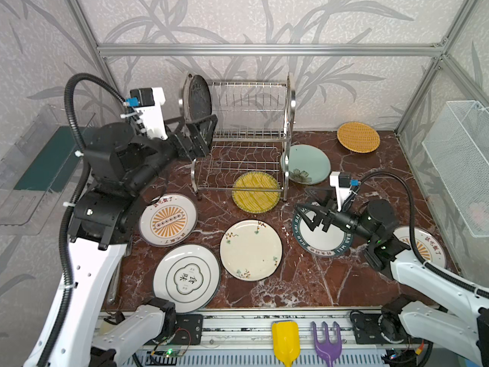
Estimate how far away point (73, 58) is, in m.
0.879
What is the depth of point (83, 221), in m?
0.396
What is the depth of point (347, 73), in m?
1.075
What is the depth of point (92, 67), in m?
0.977
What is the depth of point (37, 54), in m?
0.737
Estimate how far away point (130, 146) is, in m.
0.399
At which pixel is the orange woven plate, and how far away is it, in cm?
(360, 138), 121.5 cm
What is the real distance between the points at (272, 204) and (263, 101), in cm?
43.2
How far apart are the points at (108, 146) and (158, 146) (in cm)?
10.9
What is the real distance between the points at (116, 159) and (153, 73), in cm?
76.1
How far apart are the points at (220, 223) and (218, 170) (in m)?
0.234
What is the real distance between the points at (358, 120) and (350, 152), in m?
0.189
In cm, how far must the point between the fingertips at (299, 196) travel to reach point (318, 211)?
9.5
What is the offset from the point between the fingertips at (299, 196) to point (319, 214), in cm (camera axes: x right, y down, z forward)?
3.1, 3.0, -8.8
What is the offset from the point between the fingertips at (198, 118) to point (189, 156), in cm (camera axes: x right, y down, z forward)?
-0.1, 7.9, -7.8
